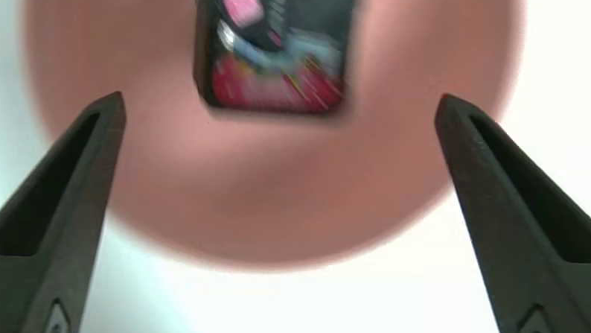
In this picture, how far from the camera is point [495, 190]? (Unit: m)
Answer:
0.098
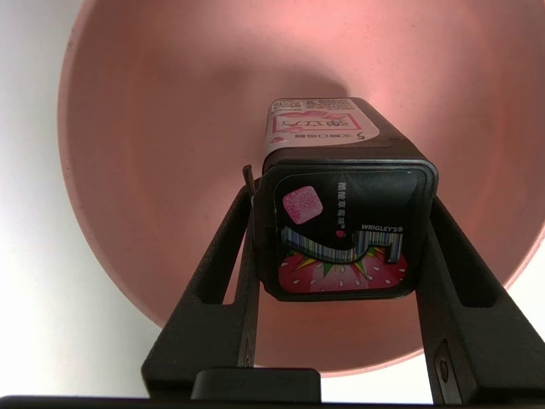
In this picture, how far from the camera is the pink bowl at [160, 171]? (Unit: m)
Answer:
0.150
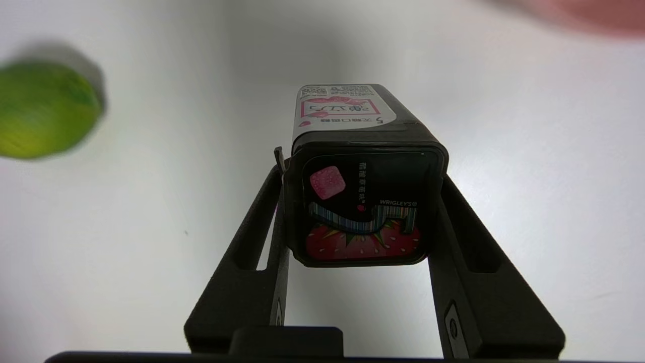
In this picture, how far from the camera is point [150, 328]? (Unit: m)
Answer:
0.309
